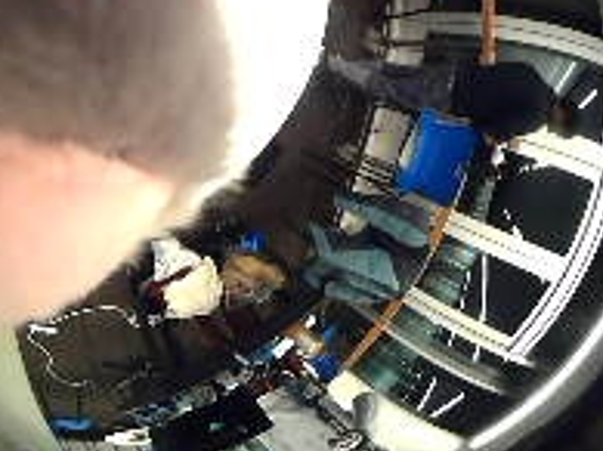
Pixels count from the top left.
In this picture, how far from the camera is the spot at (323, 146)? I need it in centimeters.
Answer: The camera is 185.5 centimeters from the spot at (323, 146).
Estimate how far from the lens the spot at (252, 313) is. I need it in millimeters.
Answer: 1730 millimeters, roughly.
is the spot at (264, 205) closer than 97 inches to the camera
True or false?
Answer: true
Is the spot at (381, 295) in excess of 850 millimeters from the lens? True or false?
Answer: true
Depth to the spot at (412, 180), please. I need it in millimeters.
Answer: Depth: 1301 millimeters.
